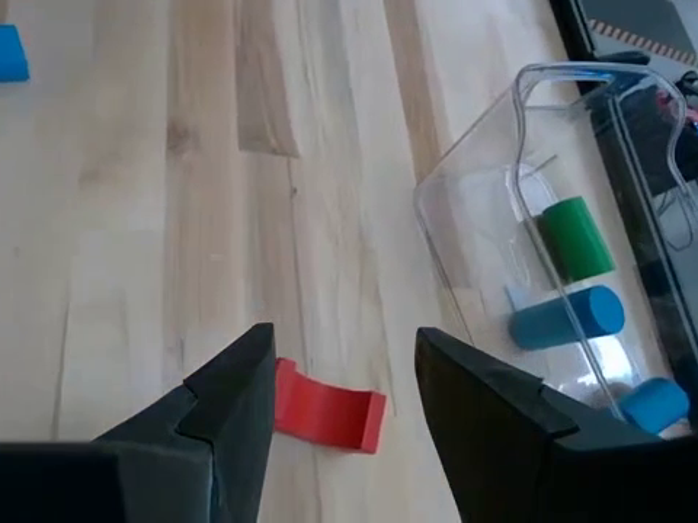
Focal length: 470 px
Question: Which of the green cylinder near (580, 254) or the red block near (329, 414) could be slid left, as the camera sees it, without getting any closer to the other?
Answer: The red block.

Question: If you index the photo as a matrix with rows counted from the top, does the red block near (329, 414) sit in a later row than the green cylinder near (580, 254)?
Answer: Yes.

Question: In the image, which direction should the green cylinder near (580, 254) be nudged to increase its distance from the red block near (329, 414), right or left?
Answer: Right.

